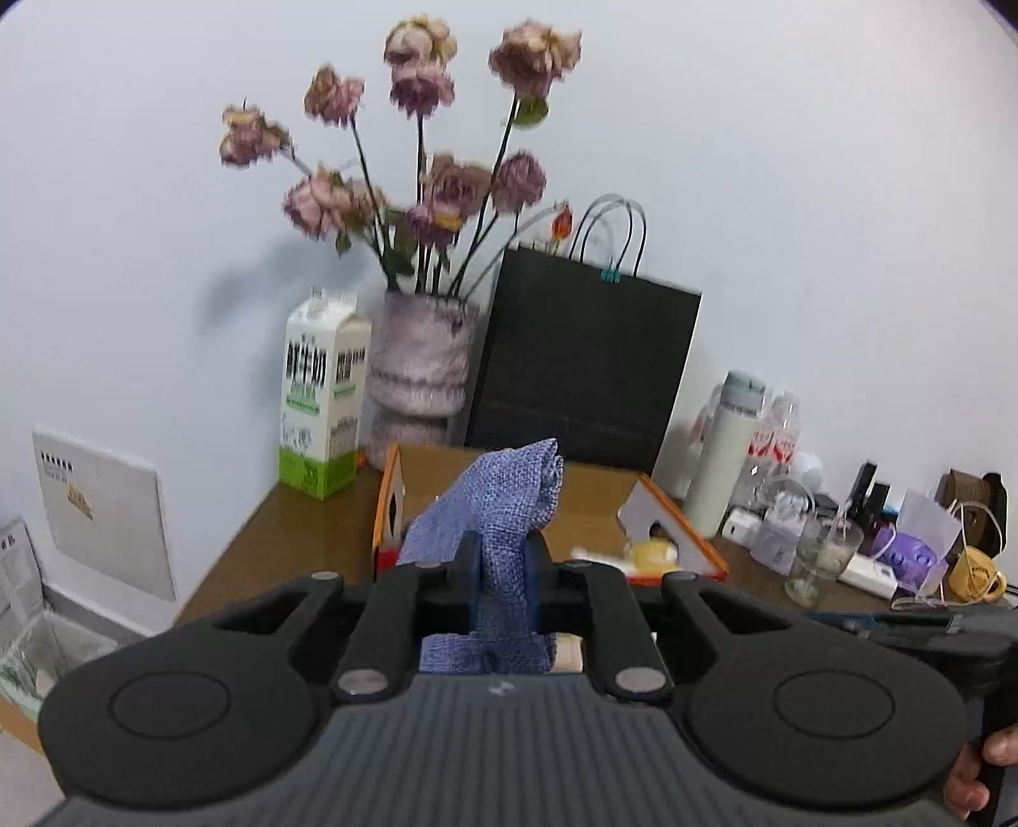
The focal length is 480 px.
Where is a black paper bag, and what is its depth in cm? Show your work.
Location: (586, 369)
Edge pixels: (484, 344), (676, 394)
Apparent size = sqrt((676 - 484)^2 + (394 - 344)^2) = 198 px
True size: about 25.3 cm
Distance = focal length * true size / apparent size = 480 * 25.3 / 198 = 61.3 cm
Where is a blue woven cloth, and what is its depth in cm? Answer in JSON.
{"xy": [503, 509], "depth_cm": 12.9}
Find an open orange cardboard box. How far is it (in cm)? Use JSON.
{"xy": [675, 516], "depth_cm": 50.5}
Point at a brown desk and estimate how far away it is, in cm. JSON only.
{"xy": [287, 535], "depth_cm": 43.0}
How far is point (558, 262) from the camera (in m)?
0.55
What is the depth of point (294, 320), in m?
0.46
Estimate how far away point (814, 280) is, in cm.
65.2
